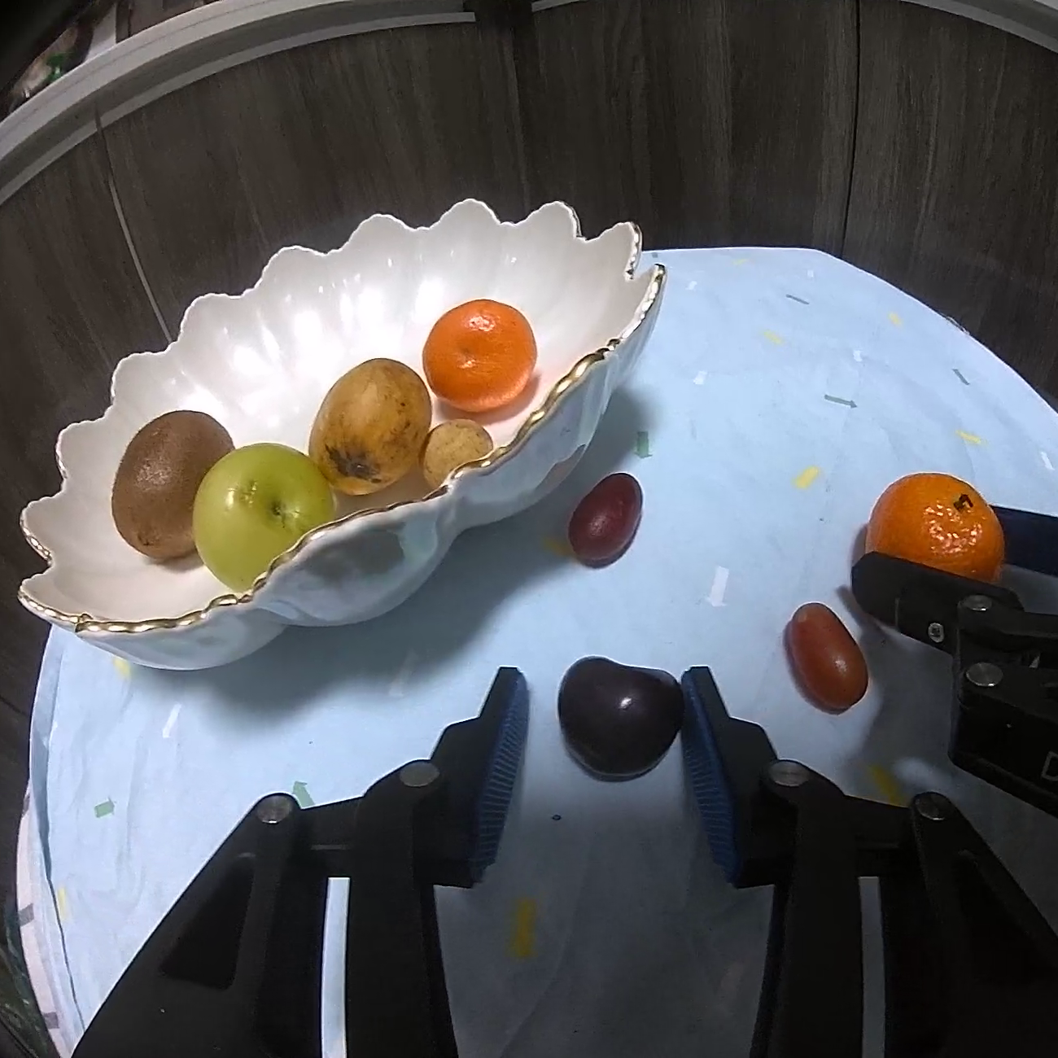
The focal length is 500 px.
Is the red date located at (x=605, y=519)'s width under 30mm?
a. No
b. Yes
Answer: b. Yes
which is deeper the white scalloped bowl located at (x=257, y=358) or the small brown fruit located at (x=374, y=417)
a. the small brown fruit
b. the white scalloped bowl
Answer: b. the white scalloped bowl
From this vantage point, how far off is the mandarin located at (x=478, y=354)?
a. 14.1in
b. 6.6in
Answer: b. 6.6in
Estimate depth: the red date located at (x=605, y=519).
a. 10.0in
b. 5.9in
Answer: b. 5.9in
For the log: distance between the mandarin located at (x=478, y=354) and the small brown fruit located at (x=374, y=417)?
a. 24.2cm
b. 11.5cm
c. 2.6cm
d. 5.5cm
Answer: d. 5.5cm
